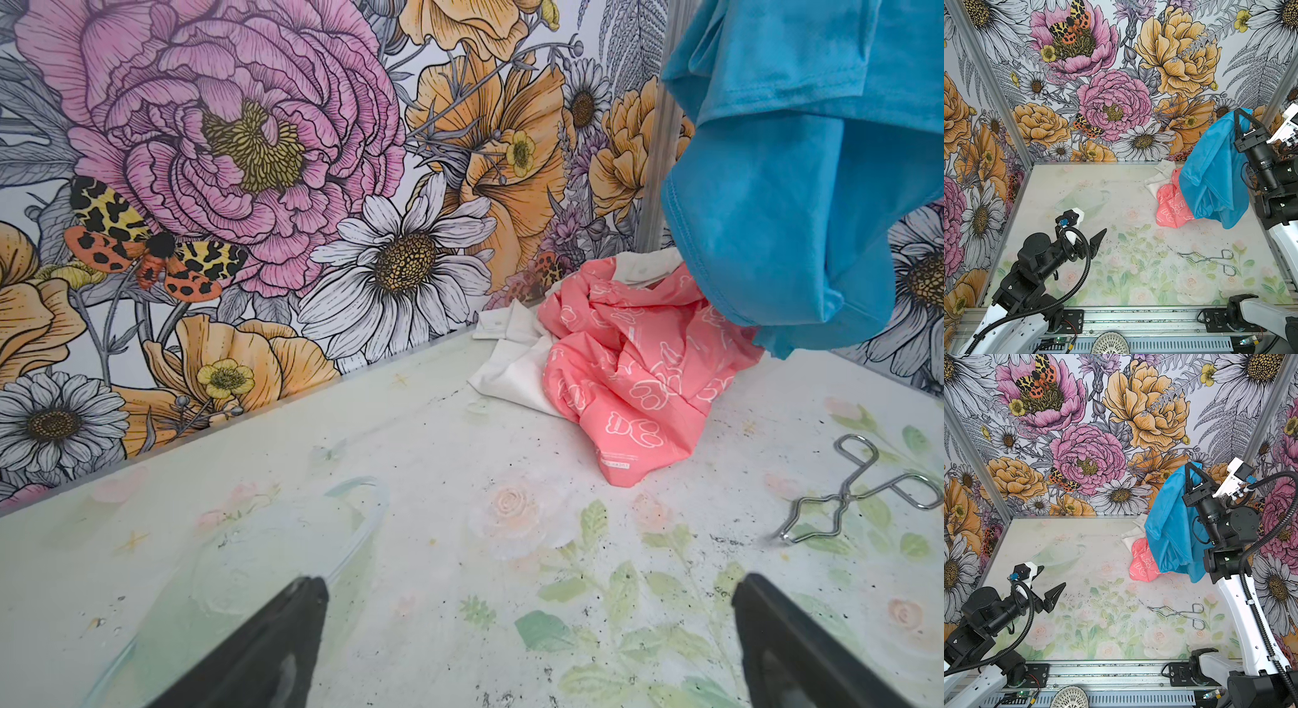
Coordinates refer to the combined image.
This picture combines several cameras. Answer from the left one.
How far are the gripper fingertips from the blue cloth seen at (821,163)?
The blue cloth seen at (821,163) is 29.0 cm away.
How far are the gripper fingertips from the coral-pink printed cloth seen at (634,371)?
The coral-pink printed cloth seen at (634,371) is 39.1 cm away.
